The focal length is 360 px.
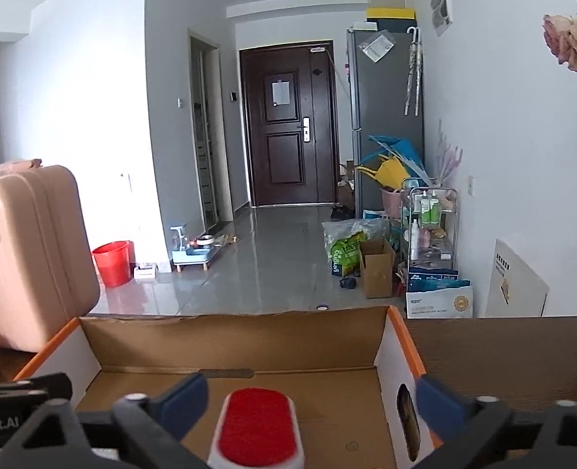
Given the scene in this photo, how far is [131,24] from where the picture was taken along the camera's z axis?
225.1cm

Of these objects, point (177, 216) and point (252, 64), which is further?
point (252, 64)

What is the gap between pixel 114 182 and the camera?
264.7 centimetres

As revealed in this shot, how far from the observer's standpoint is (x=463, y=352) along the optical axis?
339 mm

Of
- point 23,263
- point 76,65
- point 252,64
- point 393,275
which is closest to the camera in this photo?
point 23,263

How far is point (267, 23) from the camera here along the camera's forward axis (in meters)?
4.075

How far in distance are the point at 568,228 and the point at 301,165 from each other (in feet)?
13.206

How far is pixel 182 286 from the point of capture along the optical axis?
254.9 cm

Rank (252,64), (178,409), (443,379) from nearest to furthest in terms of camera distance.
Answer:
(178,409) < (443,379) < (252,64)

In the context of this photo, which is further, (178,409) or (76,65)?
(76,65)

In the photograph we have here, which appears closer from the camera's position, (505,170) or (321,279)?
(505,170)

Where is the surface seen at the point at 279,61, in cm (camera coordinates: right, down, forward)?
(-13.7, -222.1, 425.6)

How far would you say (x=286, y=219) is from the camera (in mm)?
4108

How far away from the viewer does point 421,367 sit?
0.724 feet

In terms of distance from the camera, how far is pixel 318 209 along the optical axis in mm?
4385

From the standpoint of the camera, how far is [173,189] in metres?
2.910

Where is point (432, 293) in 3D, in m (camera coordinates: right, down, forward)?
(0.612, 0.237, 1.440)

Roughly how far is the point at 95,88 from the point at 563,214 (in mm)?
3025

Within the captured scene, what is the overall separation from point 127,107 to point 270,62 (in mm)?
2393

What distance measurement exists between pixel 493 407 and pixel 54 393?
195 mm

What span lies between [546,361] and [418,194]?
1470 mm

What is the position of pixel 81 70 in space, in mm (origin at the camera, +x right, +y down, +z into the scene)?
(-1685, -1403, 2405)

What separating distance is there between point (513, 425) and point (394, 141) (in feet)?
8.250
